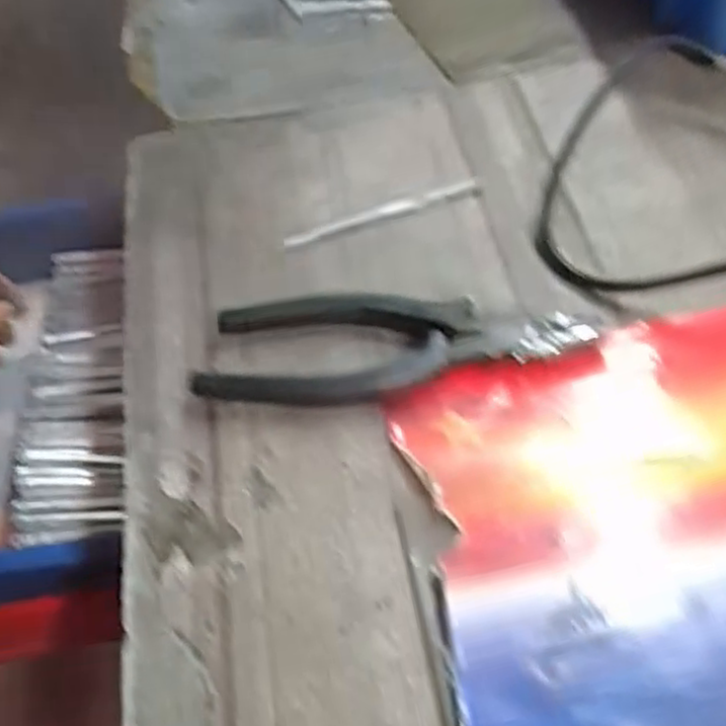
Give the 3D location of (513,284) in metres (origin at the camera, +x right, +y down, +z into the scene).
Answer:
(0.068, -0.035, 0.340)

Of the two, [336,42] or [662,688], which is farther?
[336,42]

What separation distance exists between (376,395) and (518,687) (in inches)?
4.94

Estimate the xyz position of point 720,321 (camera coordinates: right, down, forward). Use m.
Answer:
(0.153, -0.017, 0.322)

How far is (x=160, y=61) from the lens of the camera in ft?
1.546

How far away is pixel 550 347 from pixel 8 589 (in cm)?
33.1

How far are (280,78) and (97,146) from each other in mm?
1150

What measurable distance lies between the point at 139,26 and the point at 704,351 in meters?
0.394

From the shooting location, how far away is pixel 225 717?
0.780 ft

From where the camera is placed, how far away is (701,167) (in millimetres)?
380

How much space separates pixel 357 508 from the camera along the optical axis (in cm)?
27.9

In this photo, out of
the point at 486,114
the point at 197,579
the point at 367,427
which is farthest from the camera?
the point at 486,114

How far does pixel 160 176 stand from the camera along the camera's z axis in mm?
391

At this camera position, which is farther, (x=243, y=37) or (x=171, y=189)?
(x=243, y=37)

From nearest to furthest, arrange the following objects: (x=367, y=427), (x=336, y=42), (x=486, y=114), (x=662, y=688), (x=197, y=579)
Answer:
(x=662, y=688), (x=197, y=579), (x=367, y=427), (x=486, y=114), (x=336, y=42)

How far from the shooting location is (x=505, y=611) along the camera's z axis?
0.250 m

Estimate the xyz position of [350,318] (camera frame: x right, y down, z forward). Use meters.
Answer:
(-0.006, -0.019, 0.327)

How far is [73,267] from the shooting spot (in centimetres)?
55.2

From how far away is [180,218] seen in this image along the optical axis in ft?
1.236

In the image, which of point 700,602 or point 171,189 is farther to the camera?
point 171,189

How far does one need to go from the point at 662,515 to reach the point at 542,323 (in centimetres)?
9.0

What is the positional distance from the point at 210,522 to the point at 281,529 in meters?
0.028

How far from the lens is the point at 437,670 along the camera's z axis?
0.241 metres
